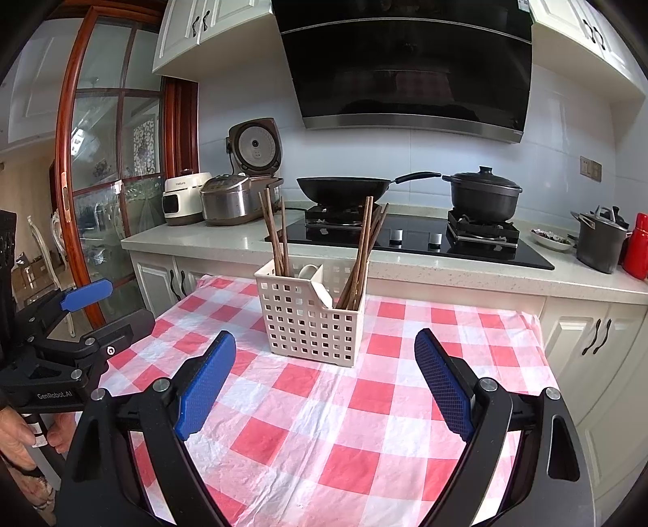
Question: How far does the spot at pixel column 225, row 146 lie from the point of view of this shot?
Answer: 118.5 centimetres.

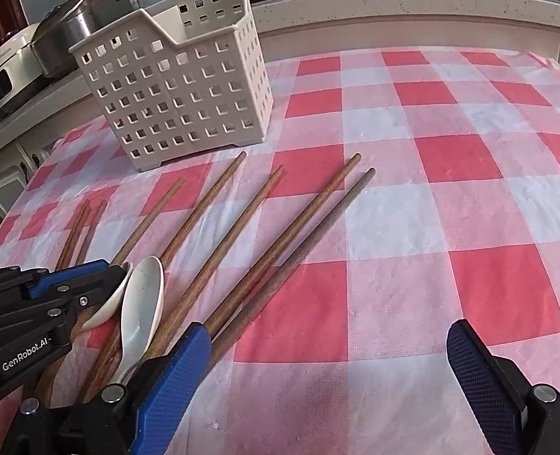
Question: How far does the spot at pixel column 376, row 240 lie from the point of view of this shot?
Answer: 18.2 centimetres.

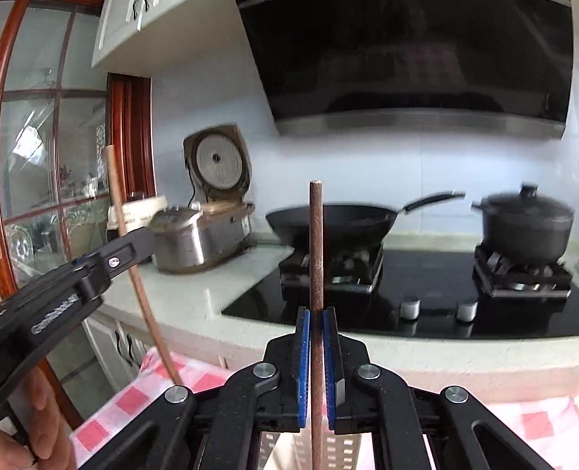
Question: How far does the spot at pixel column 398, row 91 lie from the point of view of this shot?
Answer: 64.0 centimetres.

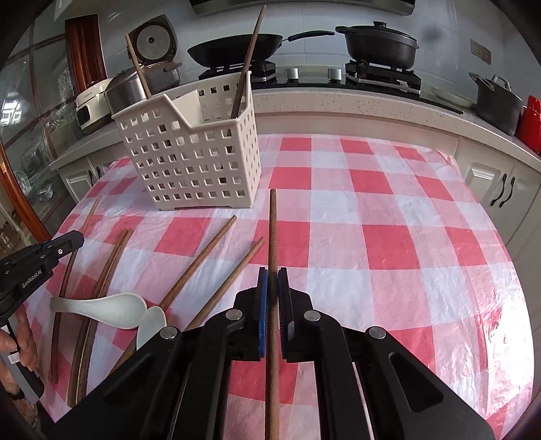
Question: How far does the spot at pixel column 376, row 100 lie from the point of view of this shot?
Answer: 30.3 centimetres.

